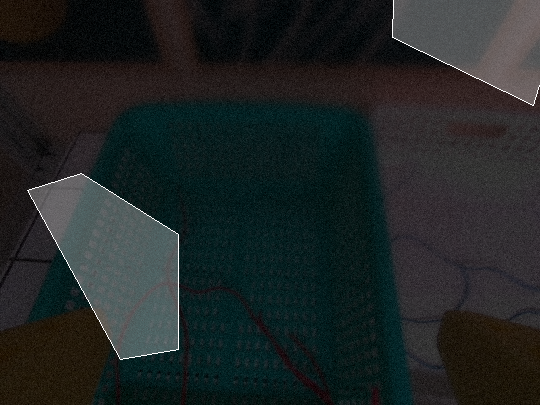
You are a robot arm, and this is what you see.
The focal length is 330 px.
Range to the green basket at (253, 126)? It's 357mm away.
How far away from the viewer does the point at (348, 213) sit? 328mm or so.
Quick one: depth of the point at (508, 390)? Roughly 69mm.
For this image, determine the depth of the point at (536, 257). 358mm, roughly.
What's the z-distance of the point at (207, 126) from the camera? 360mm from the camera.
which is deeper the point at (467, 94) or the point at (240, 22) The point at (467, 94) lies farther out.
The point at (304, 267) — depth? Maybe 360mm.
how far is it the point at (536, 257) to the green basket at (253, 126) Roughly 337mm.
